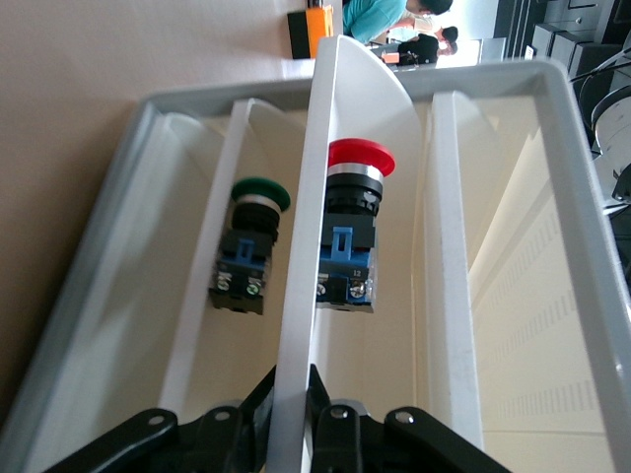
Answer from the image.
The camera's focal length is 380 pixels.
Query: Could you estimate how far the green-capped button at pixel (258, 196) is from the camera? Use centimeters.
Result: 23.2
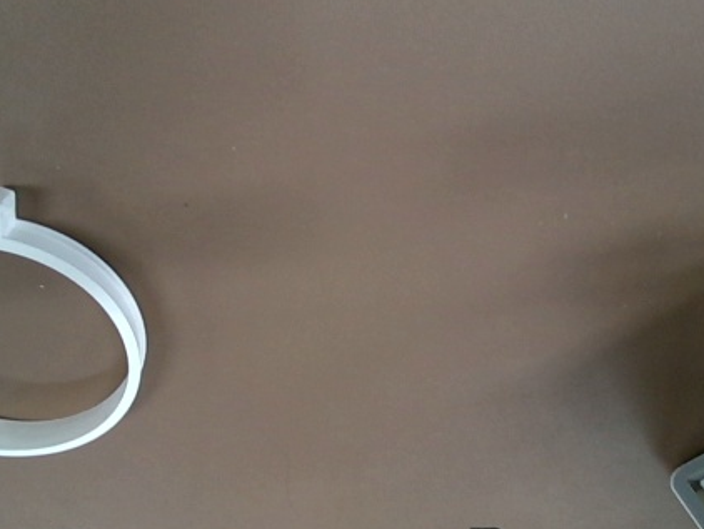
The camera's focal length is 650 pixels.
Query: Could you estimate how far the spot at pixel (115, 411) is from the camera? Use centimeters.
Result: 39.3
